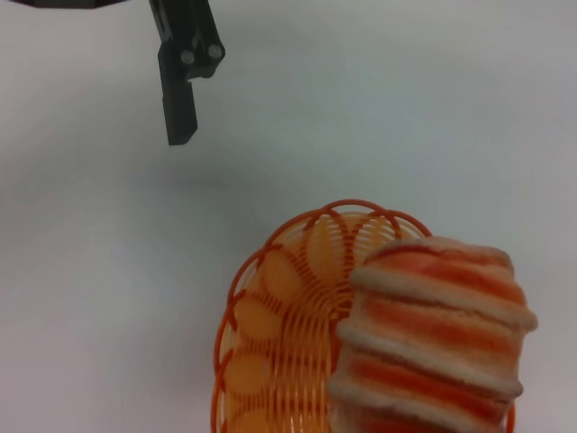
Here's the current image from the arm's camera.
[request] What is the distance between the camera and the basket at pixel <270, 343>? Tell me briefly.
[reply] Relative to the camera, the basket at pixel <270, 343> sits at a depth of 10.9 in.
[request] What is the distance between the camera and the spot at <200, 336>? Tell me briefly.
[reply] Relative to the camera, the spot at <200, 336> sits at a depth of 11.4 in.
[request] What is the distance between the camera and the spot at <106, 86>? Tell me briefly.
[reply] Relative to the camera, the spot at <106, 86> sits at a depth of 14.0 in.
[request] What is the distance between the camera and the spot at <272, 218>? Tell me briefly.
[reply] Relative to the camera, the spot at <272, 218> sits at a depth of 12.9 in.
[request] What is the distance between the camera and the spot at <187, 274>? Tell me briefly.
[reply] Relative to the camera, the spot at <187, 274> sits at a depth of 12.0 in.
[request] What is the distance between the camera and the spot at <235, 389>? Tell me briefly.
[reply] Relative to the camera, the spot at <235, 389> sits at a depth of 10.0 in.
